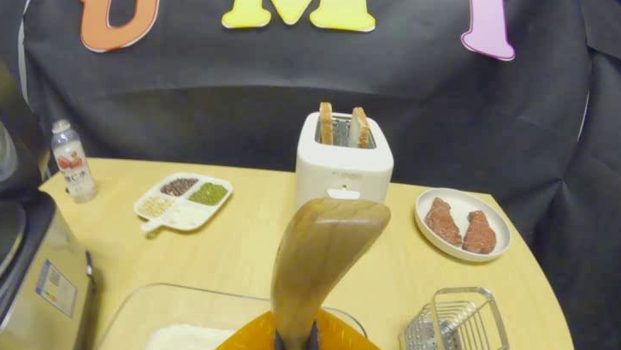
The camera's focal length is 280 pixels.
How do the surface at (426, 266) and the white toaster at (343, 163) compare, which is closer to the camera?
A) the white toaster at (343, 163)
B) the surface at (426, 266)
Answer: A) the white toaster at (343, 163)
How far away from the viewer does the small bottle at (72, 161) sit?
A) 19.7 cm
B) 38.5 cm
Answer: B) 38.5 cm
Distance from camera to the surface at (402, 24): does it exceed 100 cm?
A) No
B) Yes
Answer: A) No
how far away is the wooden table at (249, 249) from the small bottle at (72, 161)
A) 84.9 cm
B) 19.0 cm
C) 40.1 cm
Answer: C) 40.1 cm
